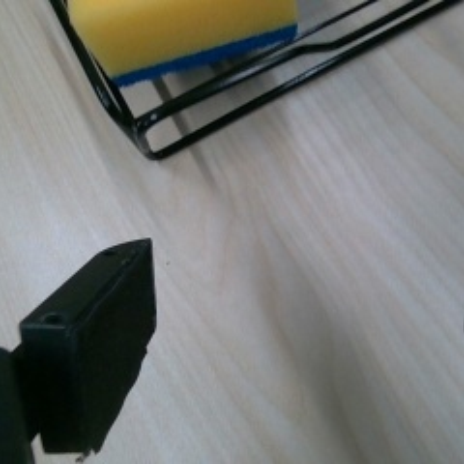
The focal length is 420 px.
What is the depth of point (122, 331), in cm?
7.7
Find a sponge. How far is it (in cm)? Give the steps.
Position in the image: (149, 37)
Endpoints: (84, 42), (271, 42)
Size in pixels = 271 - 84 = 187 px
True size: about 6.3 cm
Depth = focal length * true size / size in pixels = 420 * 6.3 / 187 = 14.1 cm
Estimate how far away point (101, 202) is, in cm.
18.2
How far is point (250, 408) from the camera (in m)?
0.157
